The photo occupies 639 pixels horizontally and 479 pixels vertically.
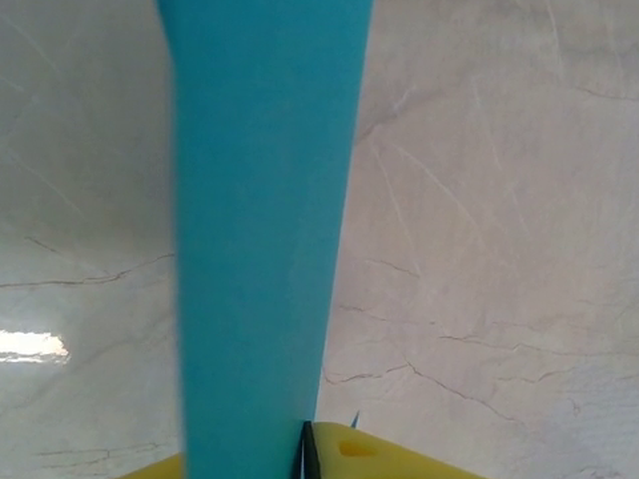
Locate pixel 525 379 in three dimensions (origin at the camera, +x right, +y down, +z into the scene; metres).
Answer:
(0.093, 0.064, 0.241)

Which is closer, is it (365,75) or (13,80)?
(13,80)

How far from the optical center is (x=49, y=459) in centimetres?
12.9

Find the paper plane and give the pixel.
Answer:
(262, 196)

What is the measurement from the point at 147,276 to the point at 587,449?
296mm

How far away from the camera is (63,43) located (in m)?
0.098

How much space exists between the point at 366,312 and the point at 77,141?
101 mm

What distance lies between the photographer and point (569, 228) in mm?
212

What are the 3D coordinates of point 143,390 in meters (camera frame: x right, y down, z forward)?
(-0.047, 0.040, 0.136)

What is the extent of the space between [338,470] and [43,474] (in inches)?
3.92

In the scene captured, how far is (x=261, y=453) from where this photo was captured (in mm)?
75

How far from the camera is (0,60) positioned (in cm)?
9.3

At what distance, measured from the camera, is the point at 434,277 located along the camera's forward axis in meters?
0.181

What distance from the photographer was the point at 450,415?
219 mm

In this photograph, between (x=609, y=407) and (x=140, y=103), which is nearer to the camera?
(x=140, y=103)

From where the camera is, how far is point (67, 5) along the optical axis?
0.096 meters

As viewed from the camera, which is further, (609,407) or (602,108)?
(609,407)

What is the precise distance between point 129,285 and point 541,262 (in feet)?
0.522
